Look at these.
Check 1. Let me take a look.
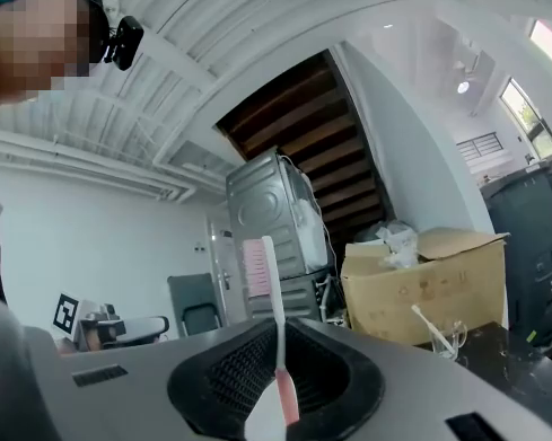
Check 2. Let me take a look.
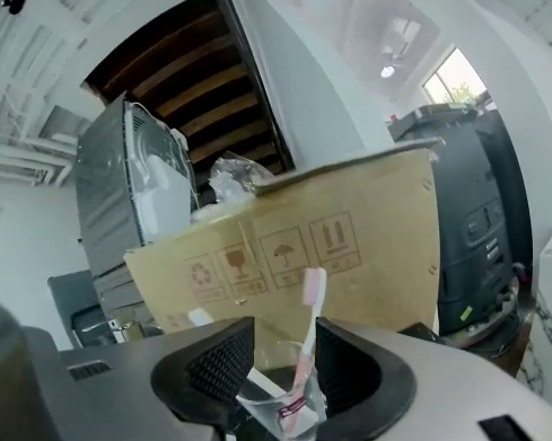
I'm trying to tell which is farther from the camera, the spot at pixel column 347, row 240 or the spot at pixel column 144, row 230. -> the spot at pixel column 144, row 230
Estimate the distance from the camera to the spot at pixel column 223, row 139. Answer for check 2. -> 5.6 ft
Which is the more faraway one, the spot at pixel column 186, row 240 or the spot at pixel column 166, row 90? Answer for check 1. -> the spot at pixel column 186, row 240
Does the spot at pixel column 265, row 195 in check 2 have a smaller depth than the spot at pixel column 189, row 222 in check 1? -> yes
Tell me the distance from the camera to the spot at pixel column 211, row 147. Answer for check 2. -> 5.6 ft
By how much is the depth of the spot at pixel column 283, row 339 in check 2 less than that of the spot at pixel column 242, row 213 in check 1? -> 3.1 ft
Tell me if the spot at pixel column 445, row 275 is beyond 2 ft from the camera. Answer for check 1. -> no
